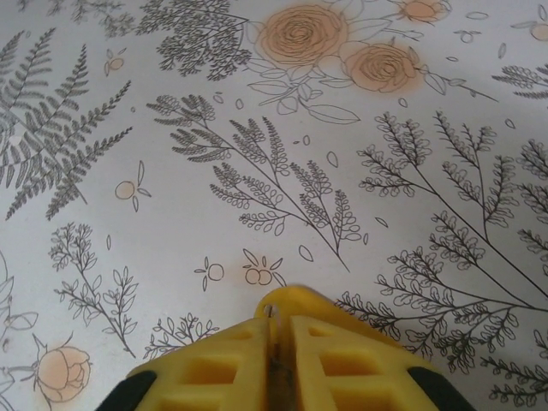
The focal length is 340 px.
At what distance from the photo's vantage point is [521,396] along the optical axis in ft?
0.283

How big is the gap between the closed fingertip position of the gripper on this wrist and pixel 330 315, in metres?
0.017

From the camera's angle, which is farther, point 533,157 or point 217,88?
point 217,88

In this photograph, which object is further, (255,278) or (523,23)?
(523,23)

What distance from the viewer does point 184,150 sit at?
0.135m

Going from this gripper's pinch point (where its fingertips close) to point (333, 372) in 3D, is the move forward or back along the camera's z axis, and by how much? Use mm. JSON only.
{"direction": "back", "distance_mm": 22}

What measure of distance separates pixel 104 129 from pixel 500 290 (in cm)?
16.1

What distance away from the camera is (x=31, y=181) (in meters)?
0.140

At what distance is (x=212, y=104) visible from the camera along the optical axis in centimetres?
14.3

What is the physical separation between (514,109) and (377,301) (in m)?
0.088

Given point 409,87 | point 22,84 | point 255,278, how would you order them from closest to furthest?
point 255,278
point 409,87
point 22,84

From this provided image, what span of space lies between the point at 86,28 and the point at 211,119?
0.104 meters

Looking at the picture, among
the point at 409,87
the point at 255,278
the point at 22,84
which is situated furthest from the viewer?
the point at 22,84

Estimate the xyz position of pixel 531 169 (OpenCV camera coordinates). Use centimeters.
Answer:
(8.5, -1.2, 11.1)

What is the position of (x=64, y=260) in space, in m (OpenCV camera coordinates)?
(-0.078, 0.021, 0.123)

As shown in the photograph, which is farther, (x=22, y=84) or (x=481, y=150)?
(x=22, y=84)

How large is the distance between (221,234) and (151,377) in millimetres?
61

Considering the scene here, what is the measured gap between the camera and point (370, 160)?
121 millimetres

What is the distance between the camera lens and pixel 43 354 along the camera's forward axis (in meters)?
0.109

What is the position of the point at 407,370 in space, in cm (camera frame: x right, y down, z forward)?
(2.5, 3.1, 6.2)

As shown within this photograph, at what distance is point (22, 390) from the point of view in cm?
10.6

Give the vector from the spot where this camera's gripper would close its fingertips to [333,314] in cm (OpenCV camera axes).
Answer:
(1.6, -0.3, 0.7)

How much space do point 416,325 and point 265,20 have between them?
0.147 metres

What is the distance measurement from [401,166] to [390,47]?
5.9cm

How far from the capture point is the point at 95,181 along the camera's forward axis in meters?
0.135

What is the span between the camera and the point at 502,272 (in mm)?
99

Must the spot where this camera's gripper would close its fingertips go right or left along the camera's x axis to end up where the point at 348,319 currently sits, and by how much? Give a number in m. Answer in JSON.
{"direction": "right", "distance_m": 0.020}
